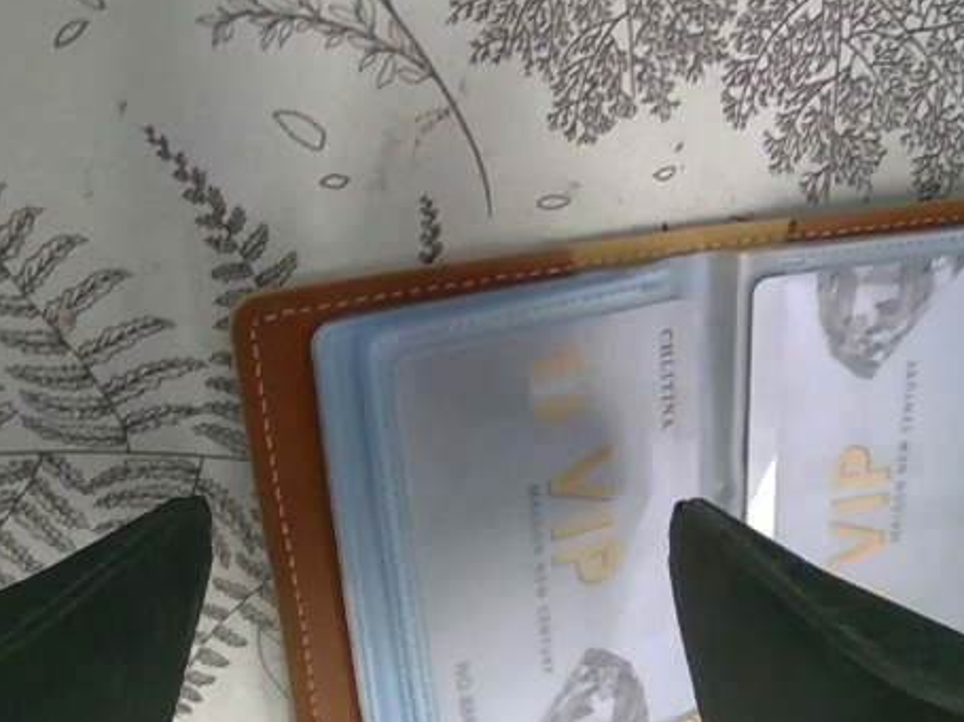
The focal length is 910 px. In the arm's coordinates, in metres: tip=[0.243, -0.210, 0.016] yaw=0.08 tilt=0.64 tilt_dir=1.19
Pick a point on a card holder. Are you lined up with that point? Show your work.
Card holder: pixel (289, 394)
Where the gripper would land, going straight down: (440, 518)
Offset right in the picture ≈ -0.023 m
Offset up in the picture ≈ 0.022 m
Picture right, in the arm's axes = (cos(yaw), sin(yaw)) = (cos(0.08), sin(0.08)) = (0.997, 0.080)
Picture up, in the arm's axes = (-sin(yaw), cos(yaw)) = (-0.080, 0.997)
Move = offset right × picture right + offset up × picture up = -0.023 × (0.997, 0.080) + 0.022 × (-0.080, 0.997) = (-0.025, 0.020) m
New position = tip + move = (0.243, -0.210) + (-0.025, 0.020) = (0.218, -0.190) m
Length of the move = √((-0.025)² + 0.020²) = 0.032 m
Lined up (within 0.02 m)? 0.032 ≥ 0.02, so no
